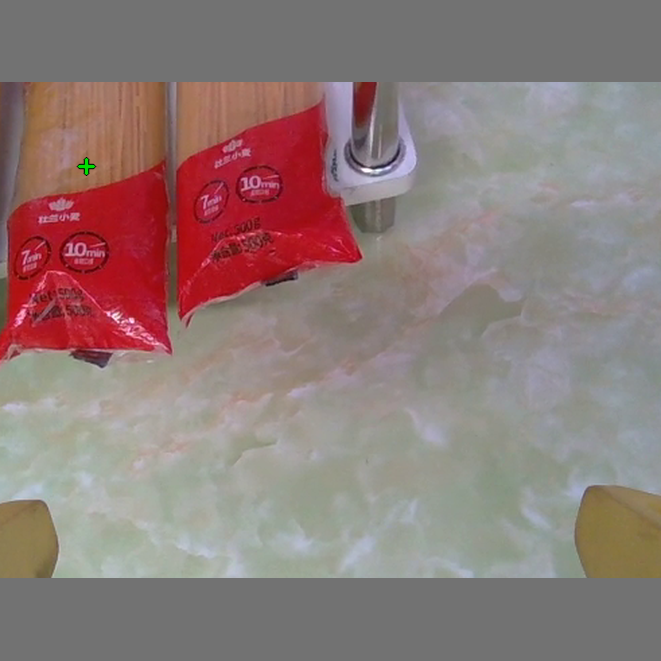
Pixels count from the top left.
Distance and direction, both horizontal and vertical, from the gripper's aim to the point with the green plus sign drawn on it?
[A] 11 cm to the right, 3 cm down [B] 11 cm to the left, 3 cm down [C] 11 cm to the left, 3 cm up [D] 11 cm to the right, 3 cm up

C

